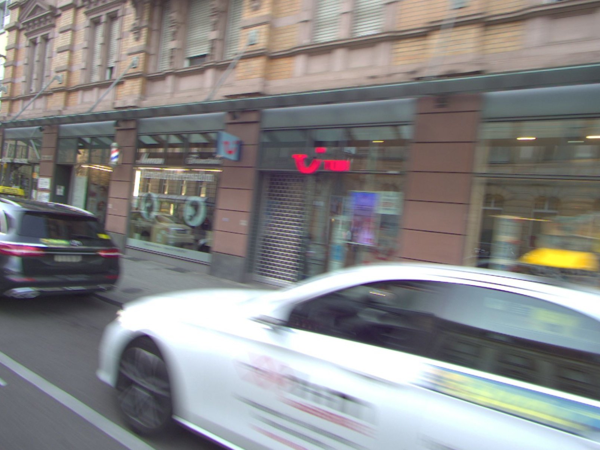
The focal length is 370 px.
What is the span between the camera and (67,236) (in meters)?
5.09

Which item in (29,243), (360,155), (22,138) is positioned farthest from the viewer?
(22,138)

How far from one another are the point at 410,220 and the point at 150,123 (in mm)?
7631

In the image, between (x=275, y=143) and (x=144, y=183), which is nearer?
(x=275, y=143)

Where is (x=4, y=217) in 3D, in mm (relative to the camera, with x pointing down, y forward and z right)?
(-92, 4783, -3810)

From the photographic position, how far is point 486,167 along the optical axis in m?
6.91

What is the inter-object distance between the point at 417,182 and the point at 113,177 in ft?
29.0

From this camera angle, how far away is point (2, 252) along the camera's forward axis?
450 cm

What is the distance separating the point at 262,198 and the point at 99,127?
659cm

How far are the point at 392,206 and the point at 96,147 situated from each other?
9.54 meters

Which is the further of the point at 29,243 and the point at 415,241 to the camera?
the point at 415,241

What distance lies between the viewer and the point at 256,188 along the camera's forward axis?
828 cm

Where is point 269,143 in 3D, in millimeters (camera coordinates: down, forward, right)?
(-1720, 8183, -679)

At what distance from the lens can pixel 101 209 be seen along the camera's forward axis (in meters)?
12.3

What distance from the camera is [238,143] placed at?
836 centimetres

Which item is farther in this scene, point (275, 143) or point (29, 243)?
point (275, 143)

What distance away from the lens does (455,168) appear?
609 centimetres

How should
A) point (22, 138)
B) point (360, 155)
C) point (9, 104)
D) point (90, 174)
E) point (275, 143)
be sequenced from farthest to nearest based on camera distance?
point (9, 104)
point (22, 138)
point (90, 174)
point (360, 155)
point (275, 143)

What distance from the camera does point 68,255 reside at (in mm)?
5016

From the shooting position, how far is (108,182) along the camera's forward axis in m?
12.9

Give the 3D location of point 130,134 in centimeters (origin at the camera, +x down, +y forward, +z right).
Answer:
(-248, 1067, -486)

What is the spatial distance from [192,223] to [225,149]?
223 centimetres

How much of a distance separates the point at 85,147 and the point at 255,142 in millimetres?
9508
